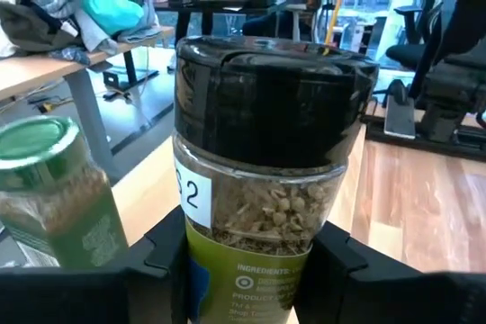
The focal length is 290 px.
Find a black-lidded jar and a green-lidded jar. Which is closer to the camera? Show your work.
Black-lidded jar: pixel (273, 95), depth ≈ 5.3 cm
Green-lidded jar: pixel (52, 197), depth ≈ 12.6 cm
Compare the depths: 5.3 < 12.6
Answer: black-lidded jar
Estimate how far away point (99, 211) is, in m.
0.147
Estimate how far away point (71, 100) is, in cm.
285.7
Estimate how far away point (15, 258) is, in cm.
124.4
